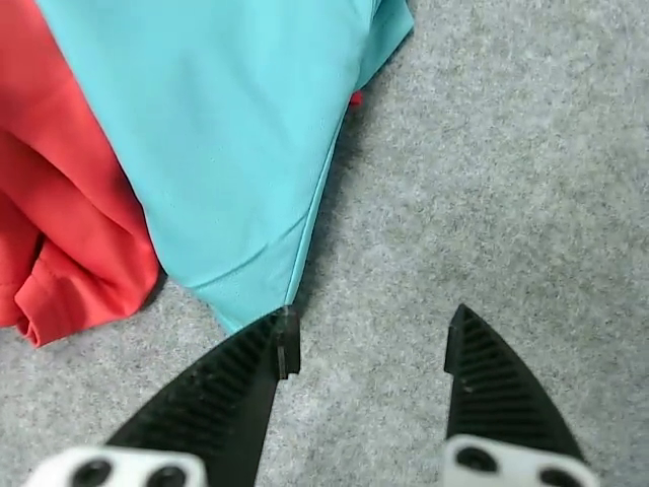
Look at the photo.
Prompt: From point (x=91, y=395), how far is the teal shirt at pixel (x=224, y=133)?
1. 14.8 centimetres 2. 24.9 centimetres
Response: 1

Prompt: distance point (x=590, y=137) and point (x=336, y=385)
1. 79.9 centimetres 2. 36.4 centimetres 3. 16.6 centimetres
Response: 3

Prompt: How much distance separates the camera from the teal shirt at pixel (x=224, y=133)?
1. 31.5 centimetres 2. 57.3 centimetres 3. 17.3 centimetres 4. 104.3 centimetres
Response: 3

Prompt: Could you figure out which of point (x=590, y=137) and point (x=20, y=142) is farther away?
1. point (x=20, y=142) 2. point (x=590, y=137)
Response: 2

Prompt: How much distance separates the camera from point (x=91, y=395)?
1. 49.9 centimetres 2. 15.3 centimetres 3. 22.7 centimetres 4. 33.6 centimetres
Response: 3

